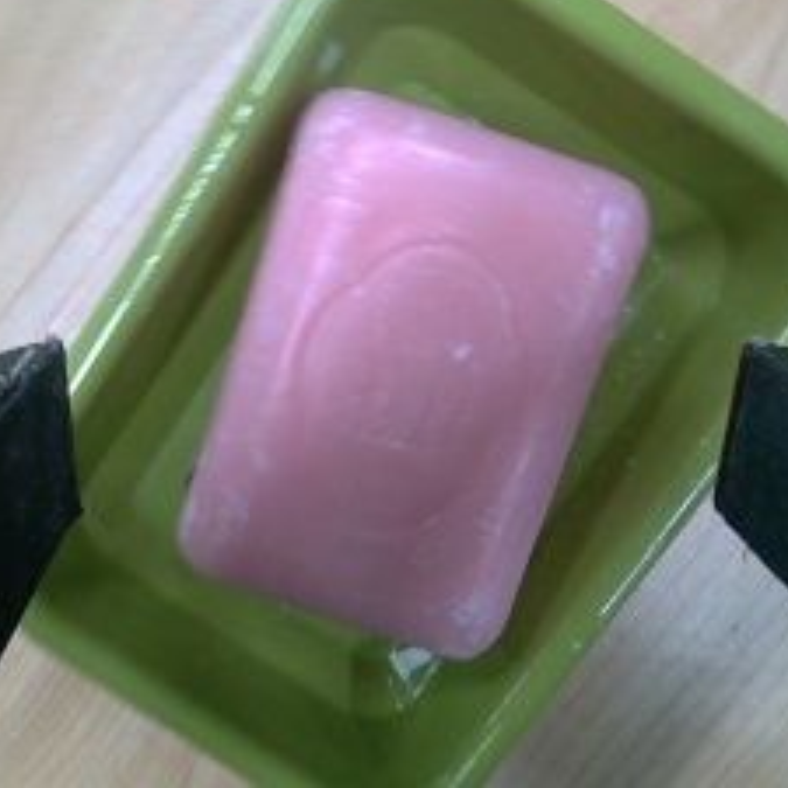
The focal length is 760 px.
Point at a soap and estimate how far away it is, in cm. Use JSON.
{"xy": [418, 369], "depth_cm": 10.6}
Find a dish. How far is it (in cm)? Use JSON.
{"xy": [782, 211], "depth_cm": 11.1}
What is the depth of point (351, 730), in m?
0.137
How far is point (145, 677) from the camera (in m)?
0.126
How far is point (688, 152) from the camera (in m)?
0.115
